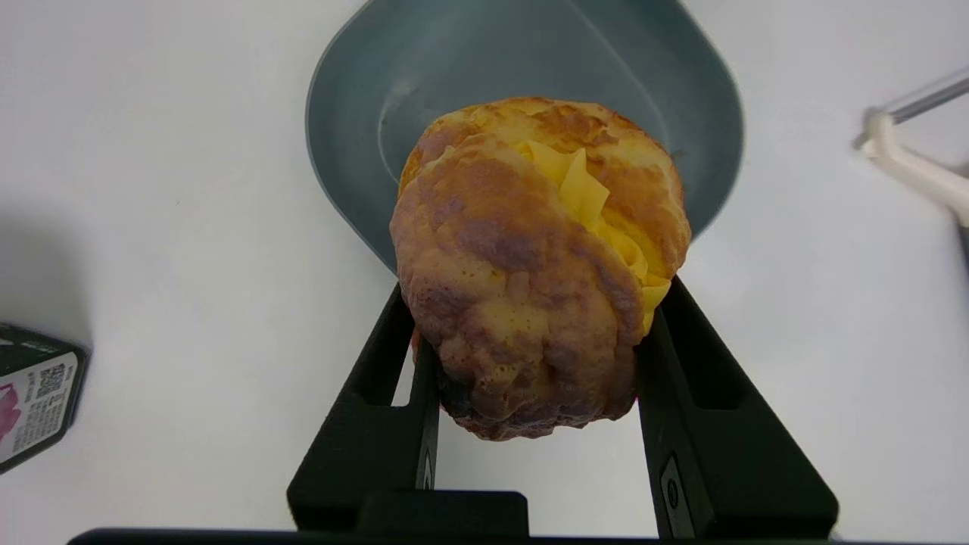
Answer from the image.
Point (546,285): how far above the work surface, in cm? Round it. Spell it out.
eleven centimetres

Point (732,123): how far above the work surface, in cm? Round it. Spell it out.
two centimetres

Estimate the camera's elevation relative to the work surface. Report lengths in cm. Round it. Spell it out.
twenty centimetres

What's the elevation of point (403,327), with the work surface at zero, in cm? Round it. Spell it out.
nine centimetres

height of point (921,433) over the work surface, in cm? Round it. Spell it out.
zero centimetres

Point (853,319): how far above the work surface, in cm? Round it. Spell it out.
zero centimetres

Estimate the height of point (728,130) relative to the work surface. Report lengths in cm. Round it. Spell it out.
two centimetres

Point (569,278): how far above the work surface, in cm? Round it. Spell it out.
eleven centimetres

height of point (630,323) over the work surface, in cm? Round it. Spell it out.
eleven centimetres

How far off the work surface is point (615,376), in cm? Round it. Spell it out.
ten centimetres

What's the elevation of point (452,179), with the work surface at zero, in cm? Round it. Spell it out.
ten centimetres

